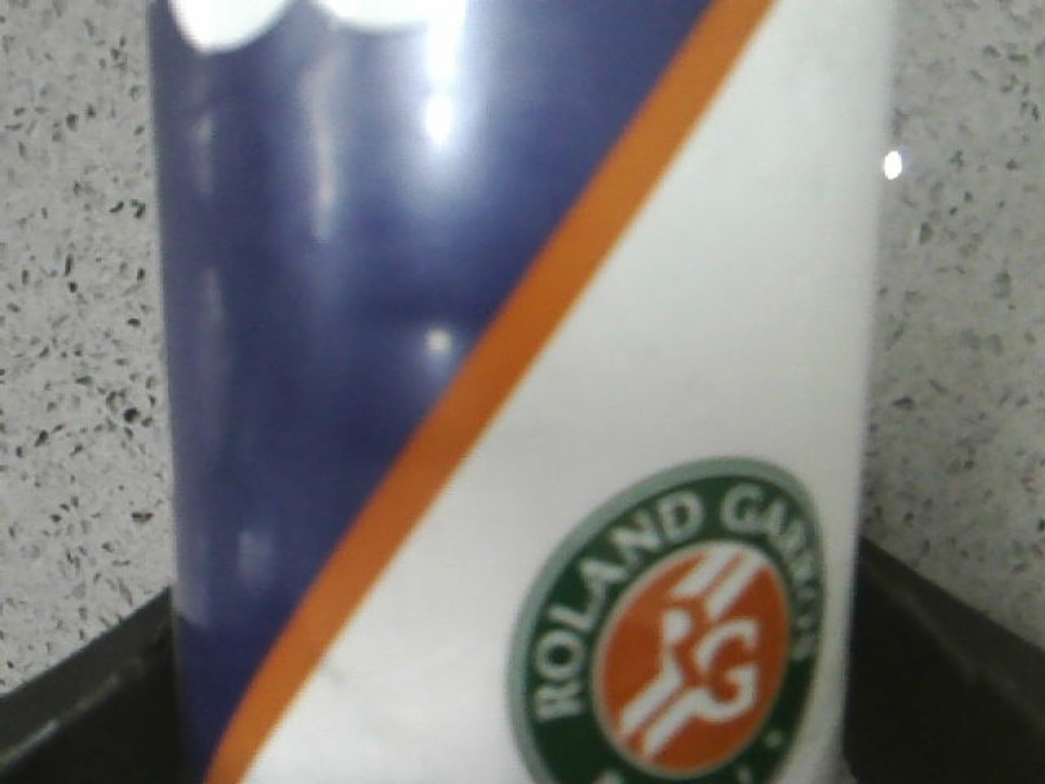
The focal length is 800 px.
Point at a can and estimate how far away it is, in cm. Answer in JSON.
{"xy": [520, 265], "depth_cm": 5.9}
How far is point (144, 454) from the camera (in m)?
0.14
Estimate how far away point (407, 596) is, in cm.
6.2
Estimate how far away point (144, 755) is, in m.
0.08
